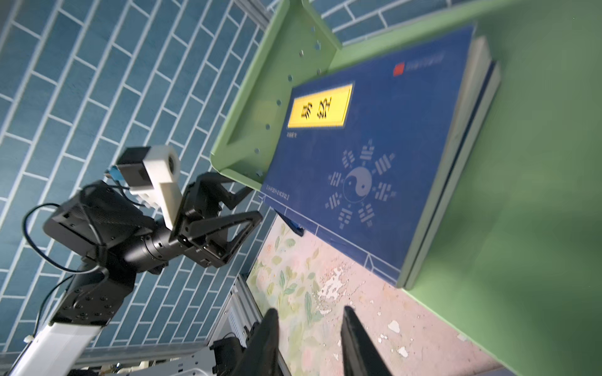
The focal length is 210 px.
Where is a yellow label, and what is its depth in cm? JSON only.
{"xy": [320, 108], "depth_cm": 20.1}
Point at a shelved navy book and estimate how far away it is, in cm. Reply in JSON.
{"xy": [381, 127], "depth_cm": 14.2}
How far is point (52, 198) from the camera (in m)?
0.483
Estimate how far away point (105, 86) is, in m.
0.477
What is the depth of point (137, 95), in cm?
51.0
